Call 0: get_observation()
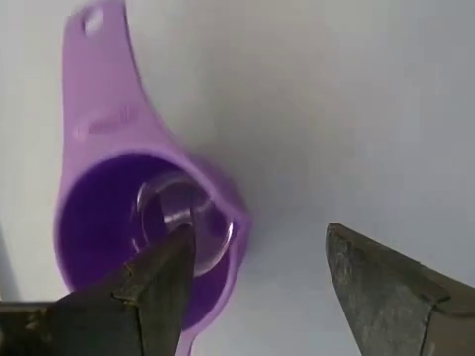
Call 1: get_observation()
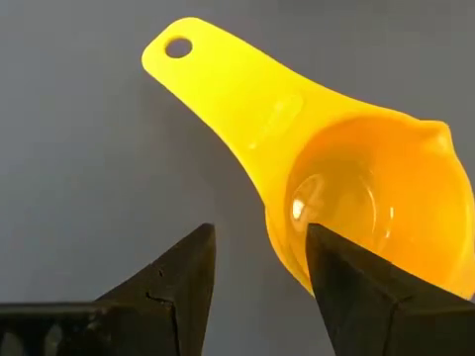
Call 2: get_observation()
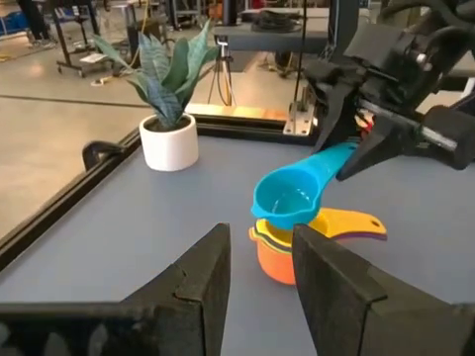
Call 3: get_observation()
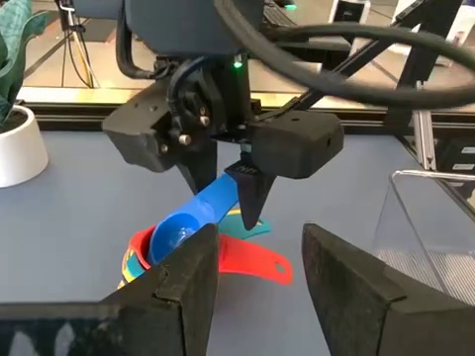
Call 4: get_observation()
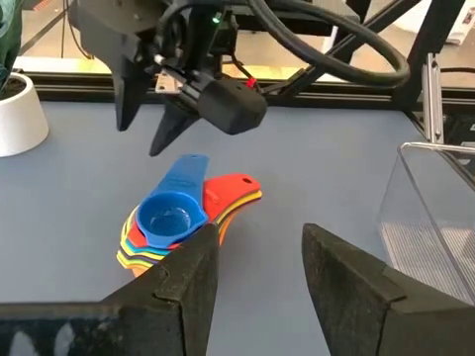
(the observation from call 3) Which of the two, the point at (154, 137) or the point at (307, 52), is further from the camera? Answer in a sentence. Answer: The farther one is the point at (307, 52).
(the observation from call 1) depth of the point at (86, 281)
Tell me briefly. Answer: Estimated at 11.6cm.
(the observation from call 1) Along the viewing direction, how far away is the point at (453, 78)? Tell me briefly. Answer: Approximately 17.0cm.
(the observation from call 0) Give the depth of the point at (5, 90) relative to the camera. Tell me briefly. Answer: Close to 16.9cm.
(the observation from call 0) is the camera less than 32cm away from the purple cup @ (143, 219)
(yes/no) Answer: yes
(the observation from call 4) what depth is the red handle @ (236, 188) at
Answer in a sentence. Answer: That's 30.4cm.
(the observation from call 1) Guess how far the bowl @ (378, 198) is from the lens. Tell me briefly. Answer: Estimated at 12.7cm.
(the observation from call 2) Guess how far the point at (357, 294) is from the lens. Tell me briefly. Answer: About 6.2cm from the camera.
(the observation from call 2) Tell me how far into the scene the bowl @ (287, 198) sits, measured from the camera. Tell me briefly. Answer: About 32.7cm.
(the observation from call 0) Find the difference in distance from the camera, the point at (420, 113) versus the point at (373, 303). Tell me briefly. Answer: 4.8cm more distance.
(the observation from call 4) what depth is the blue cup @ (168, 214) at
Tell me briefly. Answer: Roughly 28.0cm.
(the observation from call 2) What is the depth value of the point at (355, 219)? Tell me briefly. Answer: Roughly 35.3cm.
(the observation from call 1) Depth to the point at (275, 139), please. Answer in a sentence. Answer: The camera is 9.8cm from the point at (275, 139).
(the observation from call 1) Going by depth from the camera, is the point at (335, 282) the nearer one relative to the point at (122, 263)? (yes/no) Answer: yes
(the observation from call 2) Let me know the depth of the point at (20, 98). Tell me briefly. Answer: 341.0cm.
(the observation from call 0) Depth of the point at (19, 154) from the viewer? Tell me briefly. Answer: Looks like 17.1cm.
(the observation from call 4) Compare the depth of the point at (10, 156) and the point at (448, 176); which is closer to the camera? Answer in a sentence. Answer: That's the point at (448, 176).
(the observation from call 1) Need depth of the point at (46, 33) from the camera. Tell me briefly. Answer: Close to 12.5cm.
